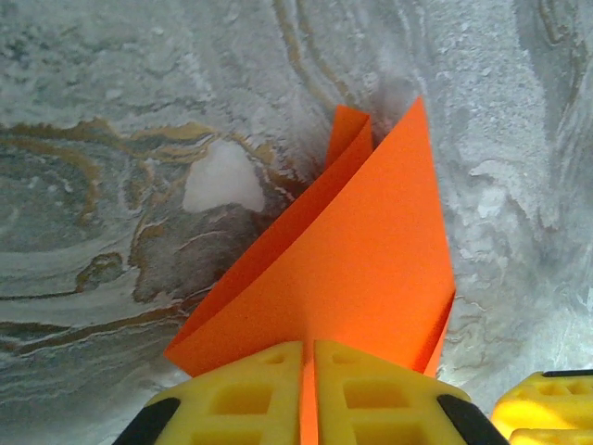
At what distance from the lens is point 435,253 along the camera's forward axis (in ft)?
0.477

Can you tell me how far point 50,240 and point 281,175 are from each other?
0.054m

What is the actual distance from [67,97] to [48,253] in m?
0.030

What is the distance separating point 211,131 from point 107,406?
0.070 m

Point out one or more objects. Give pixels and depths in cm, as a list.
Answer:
- paper [361,269]: 10.8 cm

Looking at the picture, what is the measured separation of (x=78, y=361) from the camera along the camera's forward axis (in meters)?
0.079

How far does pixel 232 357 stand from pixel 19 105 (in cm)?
6.3

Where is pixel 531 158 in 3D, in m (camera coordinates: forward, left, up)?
(0.181, -0.116, 0.033)

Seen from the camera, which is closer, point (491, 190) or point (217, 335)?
point (217, 335)

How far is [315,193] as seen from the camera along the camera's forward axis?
9.9cm

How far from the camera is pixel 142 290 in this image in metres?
0.084

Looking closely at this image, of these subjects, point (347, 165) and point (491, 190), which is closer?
point (347, 165)

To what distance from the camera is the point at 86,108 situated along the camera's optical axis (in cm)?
6.8

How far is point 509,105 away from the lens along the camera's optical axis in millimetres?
156

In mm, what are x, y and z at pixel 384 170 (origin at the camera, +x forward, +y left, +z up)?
(109, -25, 16)

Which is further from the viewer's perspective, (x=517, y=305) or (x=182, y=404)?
(x=517, y=305)

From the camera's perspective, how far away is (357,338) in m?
0.118

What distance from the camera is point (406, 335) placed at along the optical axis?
0.144m
